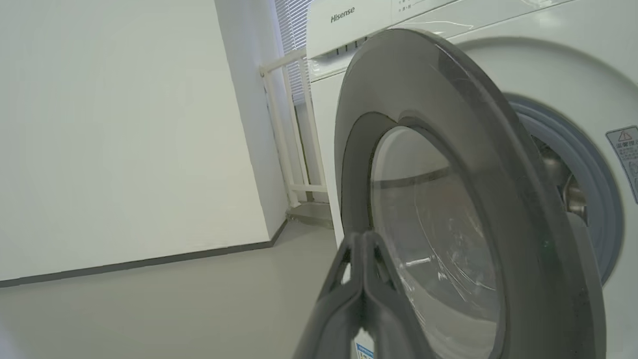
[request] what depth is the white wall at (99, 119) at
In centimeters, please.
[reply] I'd say 156.6 centimeters.
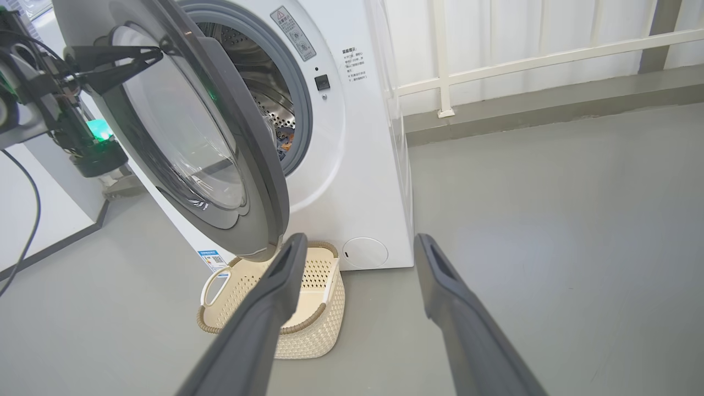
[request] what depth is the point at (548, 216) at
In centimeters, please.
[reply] I'd say 61.1 centimeters.
